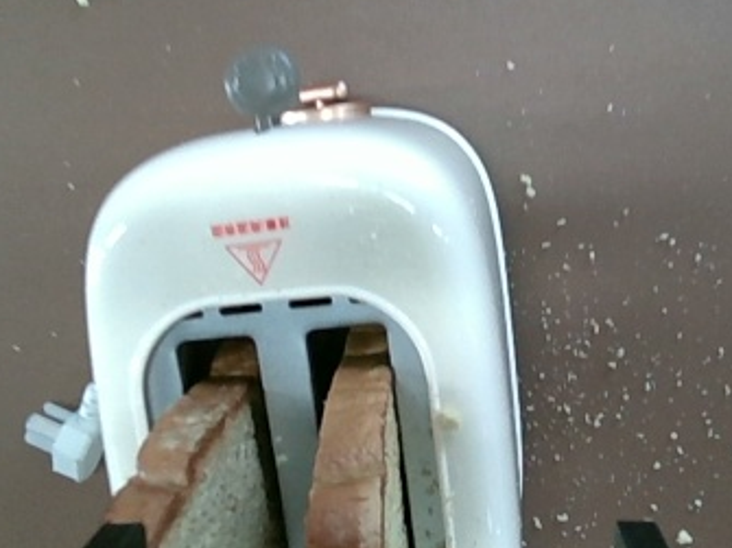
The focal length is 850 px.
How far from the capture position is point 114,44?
1.365 ft

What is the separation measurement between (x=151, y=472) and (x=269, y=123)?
10.9 centimetres

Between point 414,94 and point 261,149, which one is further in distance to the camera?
point 414,94

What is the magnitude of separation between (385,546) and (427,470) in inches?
2.35

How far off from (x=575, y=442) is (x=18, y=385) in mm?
290

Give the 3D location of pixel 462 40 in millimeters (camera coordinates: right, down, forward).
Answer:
(46, -110, 392)

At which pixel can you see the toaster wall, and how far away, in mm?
[483, 348], 261 mm

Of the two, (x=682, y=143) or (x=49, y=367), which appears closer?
(x=682, y=143)

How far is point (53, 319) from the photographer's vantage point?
450 millimetres

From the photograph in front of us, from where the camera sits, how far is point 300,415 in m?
0.27

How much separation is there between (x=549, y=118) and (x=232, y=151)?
189mm

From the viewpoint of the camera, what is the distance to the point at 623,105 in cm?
38.7

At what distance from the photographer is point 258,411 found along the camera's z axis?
0.28m

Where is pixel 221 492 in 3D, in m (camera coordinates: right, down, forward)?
(-0.041, 0.062, 0.250)

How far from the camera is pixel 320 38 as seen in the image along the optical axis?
0.40 meters

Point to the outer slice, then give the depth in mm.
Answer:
(221, 544), 248 mm

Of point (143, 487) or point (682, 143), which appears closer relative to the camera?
point (143, 487)

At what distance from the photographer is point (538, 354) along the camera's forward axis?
0.42 metres

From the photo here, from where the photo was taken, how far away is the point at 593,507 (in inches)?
16.87
